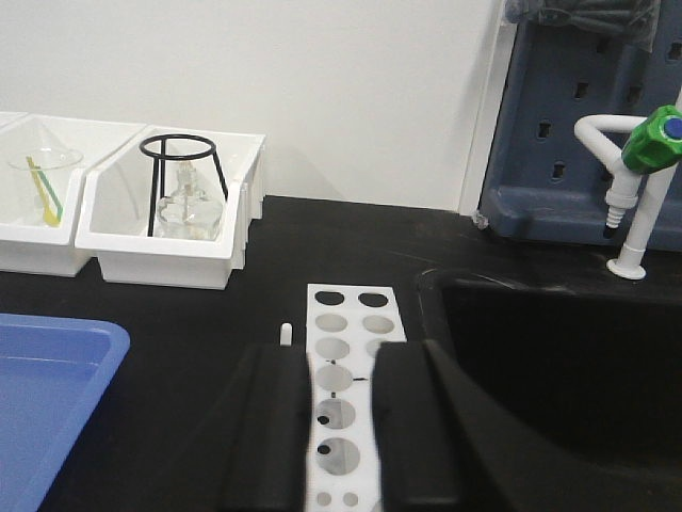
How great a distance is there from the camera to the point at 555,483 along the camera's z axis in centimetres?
7.0

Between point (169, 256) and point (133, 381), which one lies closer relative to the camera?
point (133, 381)

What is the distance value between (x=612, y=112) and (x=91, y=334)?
0.67 m

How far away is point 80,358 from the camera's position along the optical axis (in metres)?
0.45

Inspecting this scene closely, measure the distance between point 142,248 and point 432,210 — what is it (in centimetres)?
43.9

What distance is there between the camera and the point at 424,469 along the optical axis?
81 mm

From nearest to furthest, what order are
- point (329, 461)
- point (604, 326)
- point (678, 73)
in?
point (329, 461) < point (604, 326) < point (678, 73)

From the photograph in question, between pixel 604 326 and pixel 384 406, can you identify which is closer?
pixel 384 406

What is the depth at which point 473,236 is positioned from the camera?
0.73 m

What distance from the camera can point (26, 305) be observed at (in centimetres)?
52.4

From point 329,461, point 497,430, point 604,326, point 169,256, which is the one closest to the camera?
point 497,430

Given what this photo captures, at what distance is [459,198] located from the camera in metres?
0.80

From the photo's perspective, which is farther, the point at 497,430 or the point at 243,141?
the point at 243,141

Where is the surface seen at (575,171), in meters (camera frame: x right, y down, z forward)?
(0.331, -0.098, 0.744)

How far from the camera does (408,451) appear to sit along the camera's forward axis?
8.5 centimetres

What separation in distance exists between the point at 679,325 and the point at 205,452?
2.273 ft

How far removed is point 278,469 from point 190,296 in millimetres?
504

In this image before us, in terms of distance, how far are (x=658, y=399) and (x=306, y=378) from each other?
72.6 centimetres

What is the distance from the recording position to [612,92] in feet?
2.27

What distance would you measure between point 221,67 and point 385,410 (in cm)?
70.5

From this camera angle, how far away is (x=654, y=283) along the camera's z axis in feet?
2.14

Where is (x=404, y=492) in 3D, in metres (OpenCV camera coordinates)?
(0.009, 0.036, 0.077)

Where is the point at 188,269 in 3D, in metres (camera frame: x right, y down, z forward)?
(-0.158, 0.030, 0.553)
